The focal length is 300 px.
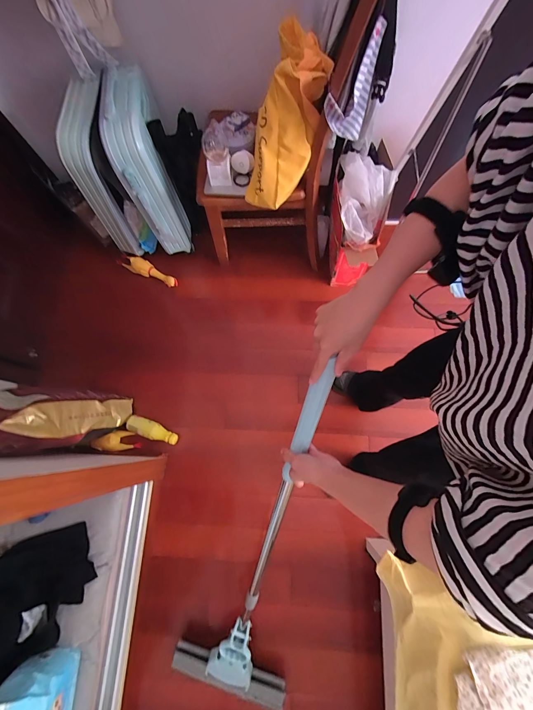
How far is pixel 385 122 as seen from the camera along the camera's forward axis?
3.679 ft

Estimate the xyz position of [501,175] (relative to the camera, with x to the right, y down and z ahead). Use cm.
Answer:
(20.6, -15.8, 26.0)

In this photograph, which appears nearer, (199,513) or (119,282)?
(199,513)

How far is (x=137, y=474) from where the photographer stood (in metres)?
1.005

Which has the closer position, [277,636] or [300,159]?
[300,159]

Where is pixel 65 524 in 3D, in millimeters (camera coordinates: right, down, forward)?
(-683, 577, 1009)

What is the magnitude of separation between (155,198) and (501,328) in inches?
49.70

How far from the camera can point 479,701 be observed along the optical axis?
60.4cm

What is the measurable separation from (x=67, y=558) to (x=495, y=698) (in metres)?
1.193

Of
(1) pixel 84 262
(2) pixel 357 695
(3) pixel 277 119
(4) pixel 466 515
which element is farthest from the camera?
(1) pixel 84 262

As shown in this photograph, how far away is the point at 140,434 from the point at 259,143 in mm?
1166

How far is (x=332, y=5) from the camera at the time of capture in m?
0.758

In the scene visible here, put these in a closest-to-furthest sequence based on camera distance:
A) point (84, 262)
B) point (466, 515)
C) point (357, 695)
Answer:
point (466, 515), point (357, 695), point (84, 262)

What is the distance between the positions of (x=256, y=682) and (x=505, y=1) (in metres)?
1.868

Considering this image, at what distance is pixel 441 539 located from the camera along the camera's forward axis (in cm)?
26.5

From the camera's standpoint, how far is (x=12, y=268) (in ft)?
4.058

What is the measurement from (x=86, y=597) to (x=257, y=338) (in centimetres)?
112.5

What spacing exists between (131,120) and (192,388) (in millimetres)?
984

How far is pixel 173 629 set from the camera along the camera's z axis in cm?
109.8

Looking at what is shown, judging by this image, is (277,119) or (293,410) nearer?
(277,119)

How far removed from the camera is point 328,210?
1.350 metres

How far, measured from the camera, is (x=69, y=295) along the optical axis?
1391 millimetres

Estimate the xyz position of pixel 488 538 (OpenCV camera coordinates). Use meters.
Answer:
(0.174, 0.144, 0.233)
